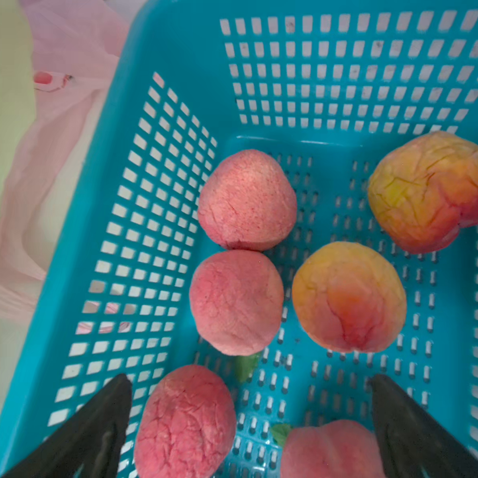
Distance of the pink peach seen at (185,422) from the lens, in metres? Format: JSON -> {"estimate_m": 0.154}
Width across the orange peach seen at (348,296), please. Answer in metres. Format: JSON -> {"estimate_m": 0.063}
